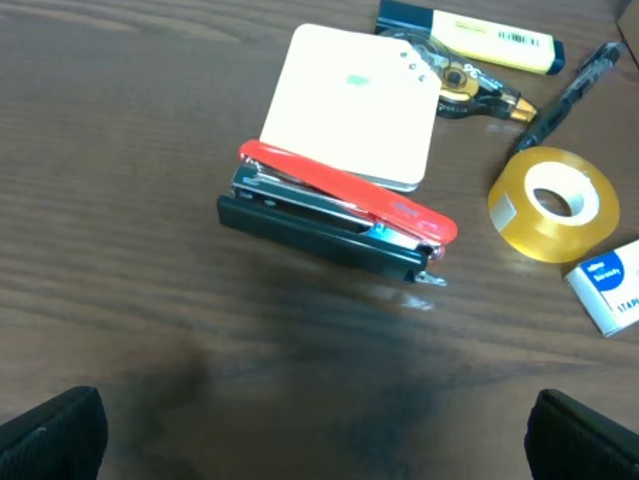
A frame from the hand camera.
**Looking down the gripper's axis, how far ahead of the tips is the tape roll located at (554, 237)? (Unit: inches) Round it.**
approximately 5 in

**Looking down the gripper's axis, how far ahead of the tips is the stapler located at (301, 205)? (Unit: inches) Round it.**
approximately 5 in

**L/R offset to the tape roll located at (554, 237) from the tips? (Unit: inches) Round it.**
right by 4 in

